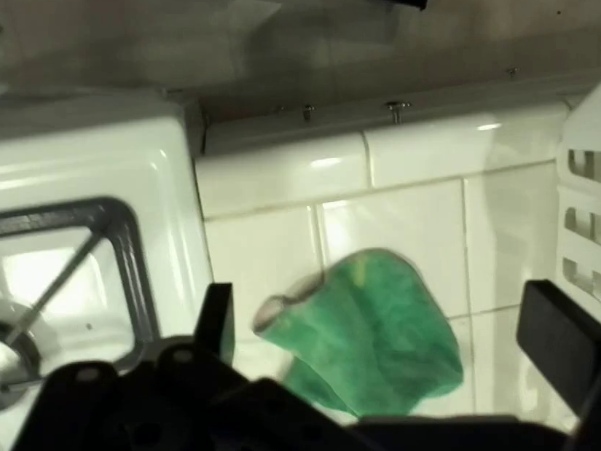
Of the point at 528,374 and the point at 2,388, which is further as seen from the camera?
the point at 528,374

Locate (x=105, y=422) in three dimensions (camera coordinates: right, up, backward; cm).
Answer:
(-3.5, -3.5, -9.4)

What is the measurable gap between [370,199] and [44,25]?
43.49 inches

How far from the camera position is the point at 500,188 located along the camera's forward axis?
408mm

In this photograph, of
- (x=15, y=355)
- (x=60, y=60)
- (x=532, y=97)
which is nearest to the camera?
(x=15, y=355)

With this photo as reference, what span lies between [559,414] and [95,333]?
1.246ft

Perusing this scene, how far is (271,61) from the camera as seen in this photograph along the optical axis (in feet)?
4.219

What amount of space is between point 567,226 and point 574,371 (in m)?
0.310

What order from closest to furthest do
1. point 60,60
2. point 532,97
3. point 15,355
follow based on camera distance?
point 15,355 → point 532,97 → point 60,60

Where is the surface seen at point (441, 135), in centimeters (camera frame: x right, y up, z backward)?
(10.1, 6.5, -39.2)

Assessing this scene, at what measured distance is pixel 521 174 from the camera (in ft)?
1.338

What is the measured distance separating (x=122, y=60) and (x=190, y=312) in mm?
1009

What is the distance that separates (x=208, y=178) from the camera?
372 mm

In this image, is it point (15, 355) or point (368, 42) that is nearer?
point (15, 355)

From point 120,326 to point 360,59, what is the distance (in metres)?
1.074

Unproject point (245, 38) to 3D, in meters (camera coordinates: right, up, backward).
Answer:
(-0.132, 0.442, -1.264)

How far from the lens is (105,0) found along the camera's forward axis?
119.8 cm

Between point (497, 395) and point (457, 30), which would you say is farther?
point (457, 30)

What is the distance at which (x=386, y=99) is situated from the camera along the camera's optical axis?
134.9cm

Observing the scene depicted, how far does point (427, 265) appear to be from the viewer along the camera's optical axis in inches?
16.23

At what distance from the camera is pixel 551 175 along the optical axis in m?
0.414

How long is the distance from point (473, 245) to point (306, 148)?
150mm

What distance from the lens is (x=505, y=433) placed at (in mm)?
93
